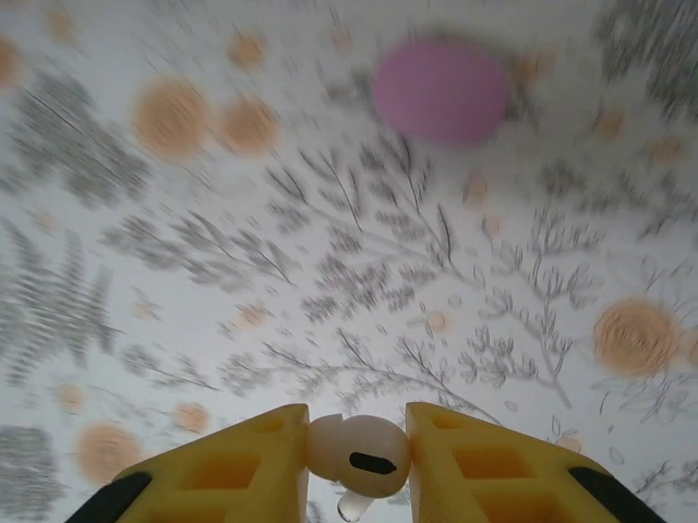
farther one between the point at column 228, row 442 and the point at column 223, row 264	The point at column 223, row 264.
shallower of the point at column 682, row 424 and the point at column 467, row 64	The point at column 467, row 64.
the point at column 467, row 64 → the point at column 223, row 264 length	153 millimeters.
